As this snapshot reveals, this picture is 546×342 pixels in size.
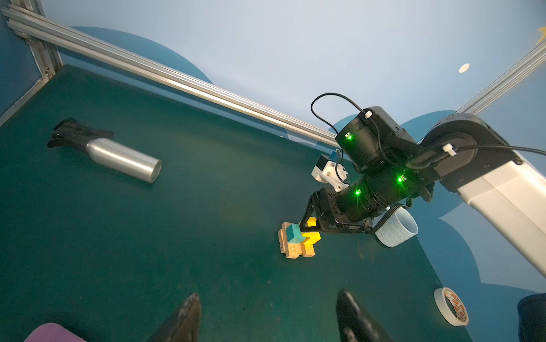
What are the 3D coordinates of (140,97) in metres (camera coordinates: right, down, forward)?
(-0.334, -0.221, 0.493)

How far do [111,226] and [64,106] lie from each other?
0.918 feet

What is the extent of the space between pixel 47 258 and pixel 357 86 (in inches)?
30.18

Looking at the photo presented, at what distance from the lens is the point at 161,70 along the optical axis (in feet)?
1.519

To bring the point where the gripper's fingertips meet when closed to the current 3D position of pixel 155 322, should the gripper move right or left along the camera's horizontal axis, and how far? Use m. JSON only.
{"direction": "left", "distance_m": 0.165}

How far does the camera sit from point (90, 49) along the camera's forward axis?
418 millimetres

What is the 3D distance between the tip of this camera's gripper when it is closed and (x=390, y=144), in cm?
23.0

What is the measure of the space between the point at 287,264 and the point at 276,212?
0.389 ft

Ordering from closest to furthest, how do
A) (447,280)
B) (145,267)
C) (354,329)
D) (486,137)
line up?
(354,329) < (486,137) < (145,267) < (447,280)

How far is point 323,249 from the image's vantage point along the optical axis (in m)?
0.484

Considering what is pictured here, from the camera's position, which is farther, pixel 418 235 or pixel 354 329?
pixel 418 235

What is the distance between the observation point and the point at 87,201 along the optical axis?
31.9 centimetres

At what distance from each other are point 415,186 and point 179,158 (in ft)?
1.458

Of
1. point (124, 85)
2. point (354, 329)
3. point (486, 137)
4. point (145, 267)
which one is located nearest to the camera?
point (354, 329)

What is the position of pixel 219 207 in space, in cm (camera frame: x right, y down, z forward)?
(-10.8, 4.0, 42.0)

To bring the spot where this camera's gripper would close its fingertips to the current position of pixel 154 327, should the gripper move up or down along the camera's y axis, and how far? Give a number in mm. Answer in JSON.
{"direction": "down", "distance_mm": 134}

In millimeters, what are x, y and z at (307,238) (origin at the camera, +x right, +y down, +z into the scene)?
(83, 102, 414)

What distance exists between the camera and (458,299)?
24.25 inches

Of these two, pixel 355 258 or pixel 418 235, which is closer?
pixel 355 258

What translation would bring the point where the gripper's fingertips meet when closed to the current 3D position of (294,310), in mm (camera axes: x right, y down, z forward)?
(50, 171, 278)

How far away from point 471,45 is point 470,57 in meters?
0.039

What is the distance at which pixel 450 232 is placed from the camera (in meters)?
0.675

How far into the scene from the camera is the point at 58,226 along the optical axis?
28.6 cm

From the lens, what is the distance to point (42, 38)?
389 mm

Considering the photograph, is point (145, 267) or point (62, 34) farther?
point (62, 34)

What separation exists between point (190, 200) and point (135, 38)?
387 mm

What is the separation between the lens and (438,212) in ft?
2.356
